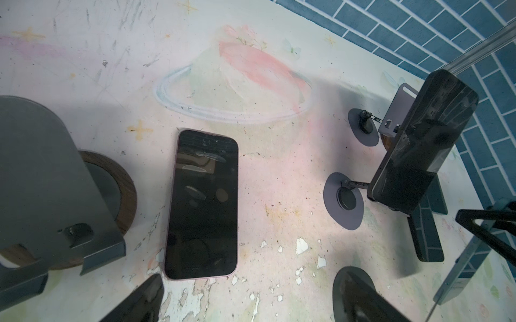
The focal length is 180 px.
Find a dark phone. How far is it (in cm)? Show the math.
Position in the image: (203, 222)
Endpoints: (170, 204), (237, 208)
Size in the image = sqrt((237 - 170)**2 + (208 - 204)**2) = 67 px
True size ~ 7.0 cm
Distance from the camera = focal length * true size / size in the image = 180 * 7.0 / 67 = 18.8 cm
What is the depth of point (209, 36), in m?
0.28
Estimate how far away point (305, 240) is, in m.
0.24
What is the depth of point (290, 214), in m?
0.24
